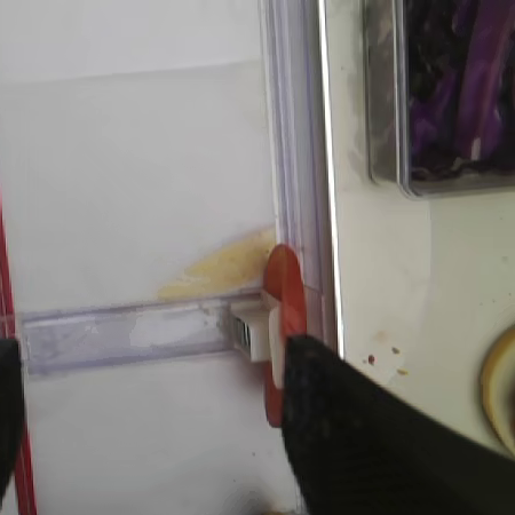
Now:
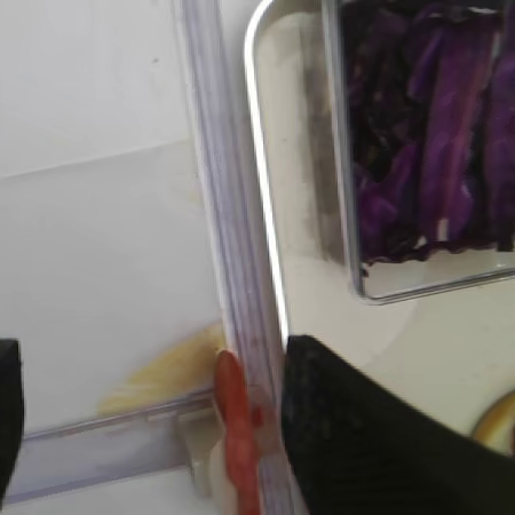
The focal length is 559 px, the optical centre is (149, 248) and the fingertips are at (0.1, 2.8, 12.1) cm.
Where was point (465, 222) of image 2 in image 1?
[495, 144]
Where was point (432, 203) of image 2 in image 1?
[468, 123]
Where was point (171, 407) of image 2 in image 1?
[223, 298]
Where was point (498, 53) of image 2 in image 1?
out of view
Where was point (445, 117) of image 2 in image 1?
[483, 47]
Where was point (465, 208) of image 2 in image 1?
[496, 131]
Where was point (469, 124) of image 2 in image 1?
[502, 56]
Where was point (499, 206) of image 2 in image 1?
out of view
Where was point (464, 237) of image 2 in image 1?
[493, 158]
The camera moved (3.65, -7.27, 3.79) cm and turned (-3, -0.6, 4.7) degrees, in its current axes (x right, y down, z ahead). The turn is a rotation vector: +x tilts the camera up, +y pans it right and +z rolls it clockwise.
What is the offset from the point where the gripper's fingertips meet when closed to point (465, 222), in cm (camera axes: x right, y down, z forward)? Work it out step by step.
In image 1: (495, 144)
Lens distortion: small
With the camera's turn undone = (495, 144) rotated by (3, 0.6, -4.7) degrees = (496, 84)
Parallax in y = 84 - 222 = -138 px
Pixels from centre = 84 - 248 = -164 px
Depth = (focal length × move down - pixels from centre × move ahead) / parallax = (559 × (-7.27) - (-164) × 3.79) / (-138) = (-4063.93 - (-621.56)) / (-138) = -3442.37 / (-138) = 24.9 cm
Right of the camera ≈ 13.9 cm
Down from the camera ≈ -1.1 cm
From the fingertips = (right, down, depth) - fingertips = (13.9, -1.1, 24.9) - (0.1, 2.8, 12.1) = (13.8, -3.9, 12.8) cm
Would the fingertips close on that exact spot? no
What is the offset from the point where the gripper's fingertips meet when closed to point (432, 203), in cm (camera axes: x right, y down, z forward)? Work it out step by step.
In image 1: (468, 123)
Lens distortion: small
With the camera's turn undone = (468, 123) rotated by (3, 0.6, -4.7) degrees = (468, 64)
Parallax in y = 64 - 203 = -139 px
Pixels from centre = 64 - 248 = -184 px
Depth = (focal length × move down - pixels from centre × move ahead) / parallax = (559 × (-7.27) - (-184) × 3.79) / (-139) = (-4063.93 - (-697.36)) / (-139) = -3366.57 / (-139) = 24.2 cm
Right of the camera ≈ 12.1 cm
Down from the camera ≈ -1.9 cm
From the fingertips = (right, down, depth) - fingertips = (12.1, -1.9, 24.2) - (0.1, 2.8, 12.1) = (12.0, -4.7, 12.1) cm
Would the fingertips close on that exact spot? no
